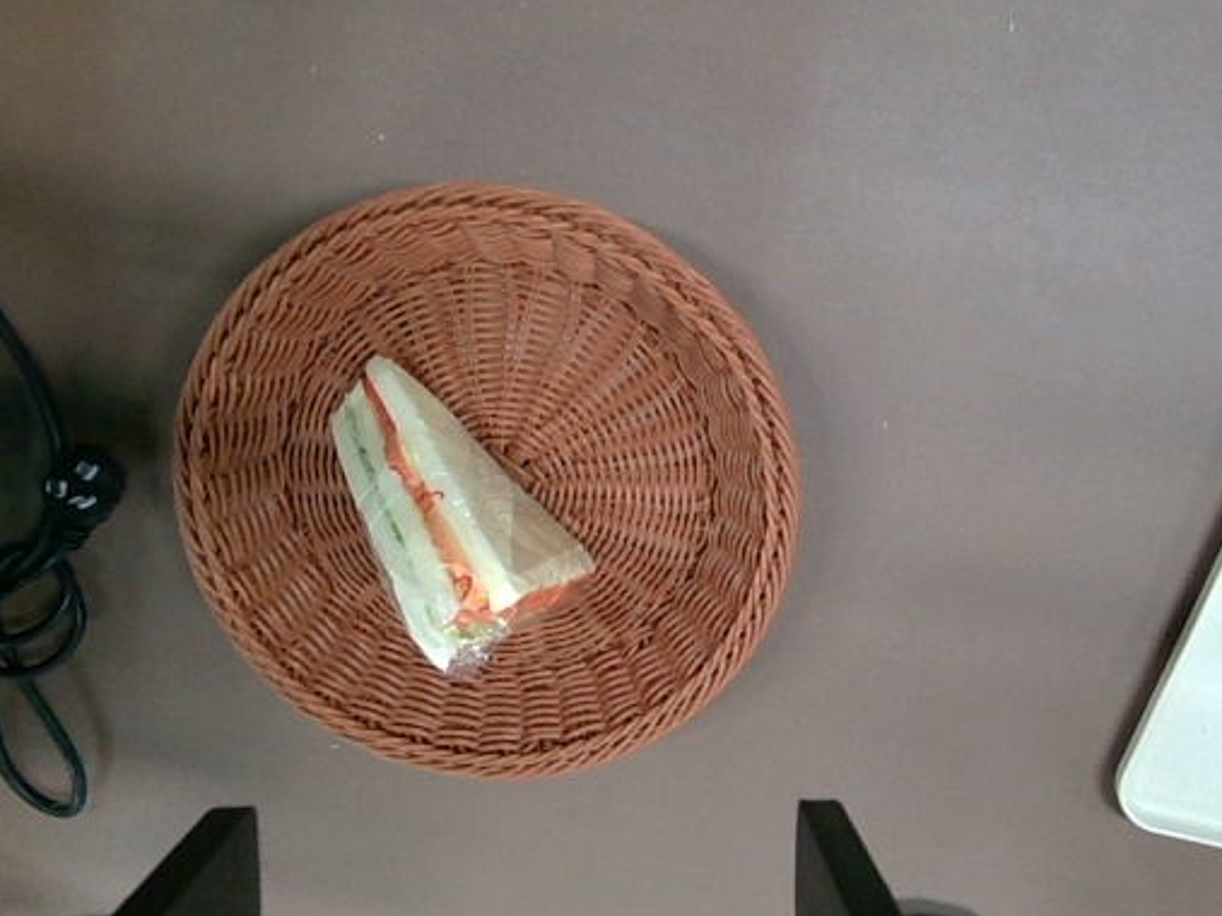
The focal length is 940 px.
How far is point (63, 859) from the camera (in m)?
0.55
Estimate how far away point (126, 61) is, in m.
0.44
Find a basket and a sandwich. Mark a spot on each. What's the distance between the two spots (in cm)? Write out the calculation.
Basket: at (680, 319), depth ≈ 42.6 cm
Sandwich: at (454, 521), depth ≈ 39.1 cm
Difference across the image ≈ 13.1 cm
Depth difference = 42.6 - 39.1 = 3.5 cm
Straight-line distance = √(difference across the image² + depth difference²) = √(13.1² + 3.5²) = 13.6 cm
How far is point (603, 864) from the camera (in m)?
0.56
